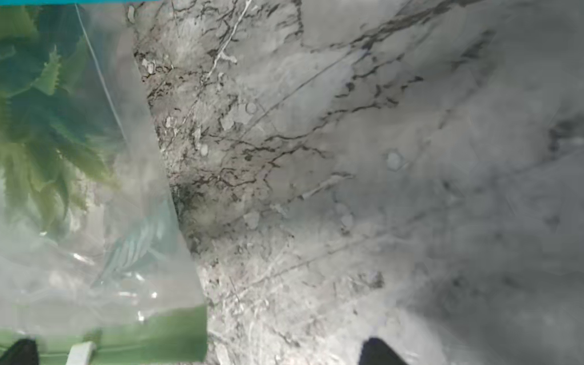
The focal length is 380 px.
How far off is the spot at 394,6 from whoever took this picture?
~12.0 cm.
From the camera's viewpoint, is the spot at 398,223 closer in than the spot at 256,111? Write 1 for yes and 0 for no.
1
Seen from the camera, which is farther off, the spot at 393,93 or the spot at 166,244?
The spot at 166,244.
Tell me if the spot at 346,336 is farther away than the spot at 568,318. Write 1 for yes and 0 for no.
1
